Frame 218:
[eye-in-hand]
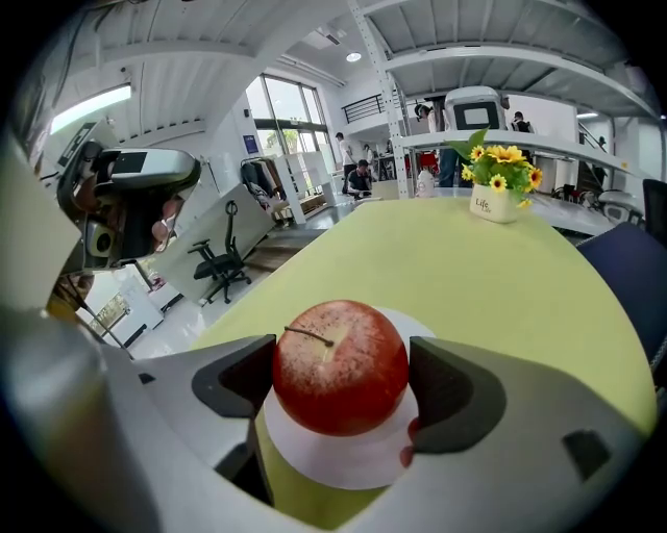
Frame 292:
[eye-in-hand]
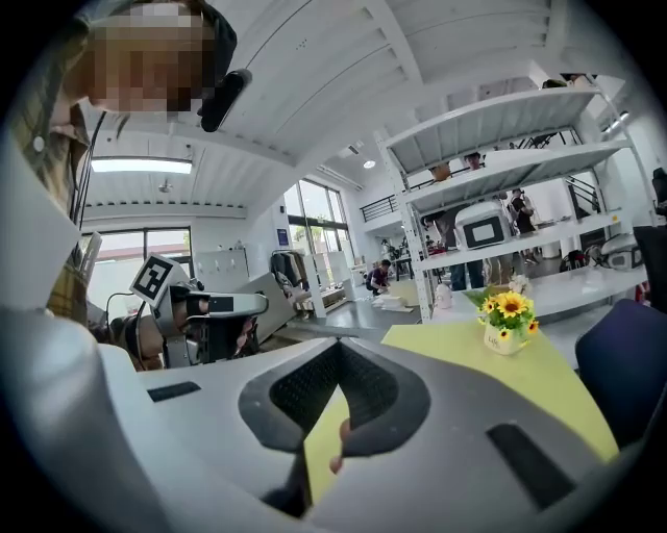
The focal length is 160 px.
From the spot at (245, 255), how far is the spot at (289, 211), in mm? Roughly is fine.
2320

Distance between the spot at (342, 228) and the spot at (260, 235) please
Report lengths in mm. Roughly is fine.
3560

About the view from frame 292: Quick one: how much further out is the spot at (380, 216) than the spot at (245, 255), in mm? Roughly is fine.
3965

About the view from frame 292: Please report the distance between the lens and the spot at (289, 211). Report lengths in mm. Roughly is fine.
4640

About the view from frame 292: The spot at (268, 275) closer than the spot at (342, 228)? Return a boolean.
true

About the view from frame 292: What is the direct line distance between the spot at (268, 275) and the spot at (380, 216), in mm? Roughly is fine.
5627

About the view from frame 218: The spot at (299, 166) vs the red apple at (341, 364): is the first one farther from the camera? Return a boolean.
true

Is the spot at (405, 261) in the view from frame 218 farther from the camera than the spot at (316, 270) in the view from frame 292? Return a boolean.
false

